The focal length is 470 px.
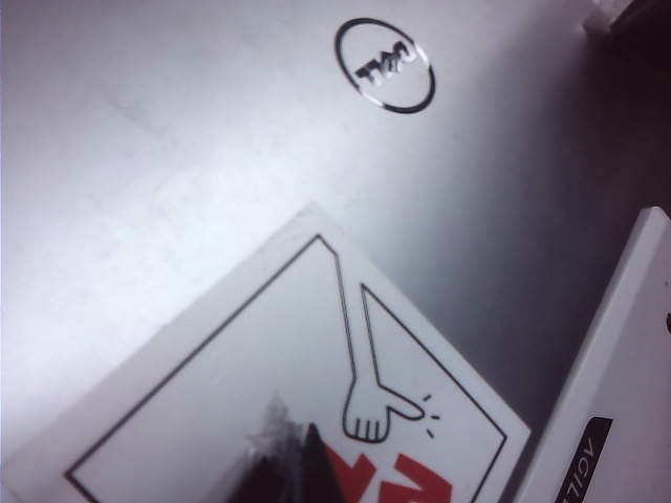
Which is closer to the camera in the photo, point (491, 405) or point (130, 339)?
point (130, 339)

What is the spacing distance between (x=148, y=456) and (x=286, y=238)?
0.05 metres

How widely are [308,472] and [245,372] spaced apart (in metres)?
0.02

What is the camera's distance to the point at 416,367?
10.2 centimetres

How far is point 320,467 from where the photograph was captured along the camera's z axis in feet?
0.26

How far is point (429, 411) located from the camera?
10.0 cm

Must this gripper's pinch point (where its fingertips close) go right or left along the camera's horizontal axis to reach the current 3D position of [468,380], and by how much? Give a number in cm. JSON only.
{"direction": "right", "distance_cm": 3.7}

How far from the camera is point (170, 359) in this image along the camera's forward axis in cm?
8.5

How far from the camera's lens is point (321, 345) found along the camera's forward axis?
95 mm

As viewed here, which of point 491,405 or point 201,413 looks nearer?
point 201,413

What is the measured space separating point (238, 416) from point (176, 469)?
0.01 m

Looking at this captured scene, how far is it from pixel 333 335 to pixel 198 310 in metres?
0.03

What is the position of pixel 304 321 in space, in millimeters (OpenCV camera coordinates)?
(-8, 14, 95)

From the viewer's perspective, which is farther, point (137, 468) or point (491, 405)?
point (491, 405)

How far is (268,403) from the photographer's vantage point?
8.8cm

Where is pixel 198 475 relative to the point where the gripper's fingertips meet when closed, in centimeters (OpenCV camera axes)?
(-1.5, 0.0, -1.4)

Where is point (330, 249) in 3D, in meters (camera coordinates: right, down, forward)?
(-0.003, -0.001, 0.103)

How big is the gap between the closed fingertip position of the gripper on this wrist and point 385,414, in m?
0.02

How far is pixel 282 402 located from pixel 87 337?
3.6 cm

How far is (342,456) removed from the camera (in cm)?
9.0

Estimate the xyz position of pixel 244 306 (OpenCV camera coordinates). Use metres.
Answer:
(-0.019, 0.010, 0.092)

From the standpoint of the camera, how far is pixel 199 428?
0.08m

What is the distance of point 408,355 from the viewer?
4.02 inches
